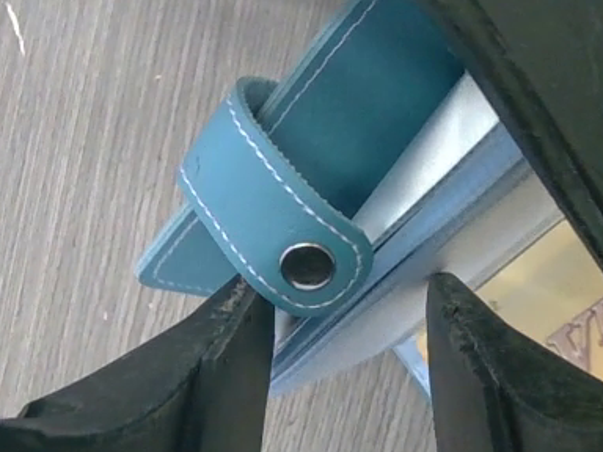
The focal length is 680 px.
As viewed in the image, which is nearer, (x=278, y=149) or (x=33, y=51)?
(x=278, y=149)

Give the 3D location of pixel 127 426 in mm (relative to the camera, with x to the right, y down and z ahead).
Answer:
(-16, 19, 67)

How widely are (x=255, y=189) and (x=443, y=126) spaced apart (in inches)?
1.37

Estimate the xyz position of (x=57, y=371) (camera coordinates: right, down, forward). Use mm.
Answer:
(-95, 57, 278)

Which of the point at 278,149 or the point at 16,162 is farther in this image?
the point at 16,162

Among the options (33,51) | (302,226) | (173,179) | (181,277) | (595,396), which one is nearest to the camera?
(595,396)

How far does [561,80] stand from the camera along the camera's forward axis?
0.272 feet

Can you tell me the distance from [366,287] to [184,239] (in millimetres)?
45

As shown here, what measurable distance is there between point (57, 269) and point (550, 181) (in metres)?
0.229

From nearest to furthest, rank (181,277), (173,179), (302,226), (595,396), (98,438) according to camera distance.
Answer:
(98,438)
(595,396)
(302,226)
(181,277)
(173,179)

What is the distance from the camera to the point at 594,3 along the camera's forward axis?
8.0cm

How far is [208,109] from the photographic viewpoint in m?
0.244

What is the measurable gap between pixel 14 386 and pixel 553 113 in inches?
10.44

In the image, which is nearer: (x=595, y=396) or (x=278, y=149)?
(x=595, y=396)

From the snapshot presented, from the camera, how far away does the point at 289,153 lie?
0.129m

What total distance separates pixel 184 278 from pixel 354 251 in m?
0.055

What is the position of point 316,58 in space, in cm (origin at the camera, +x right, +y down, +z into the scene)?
(0.3, -3.1, 12.4)

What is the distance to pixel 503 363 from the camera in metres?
0.089

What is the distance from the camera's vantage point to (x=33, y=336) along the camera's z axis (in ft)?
0.931

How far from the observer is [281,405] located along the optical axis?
230mm

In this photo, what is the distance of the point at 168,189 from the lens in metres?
0.252

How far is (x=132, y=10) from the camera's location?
10.27 inches

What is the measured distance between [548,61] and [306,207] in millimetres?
49
